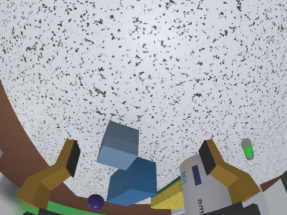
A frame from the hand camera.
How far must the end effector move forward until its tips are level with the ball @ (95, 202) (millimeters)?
8 mm
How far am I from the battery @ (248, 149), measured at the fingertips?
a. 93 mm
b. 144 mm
b
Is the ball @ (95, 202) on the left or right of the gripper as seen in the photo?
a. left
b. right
a
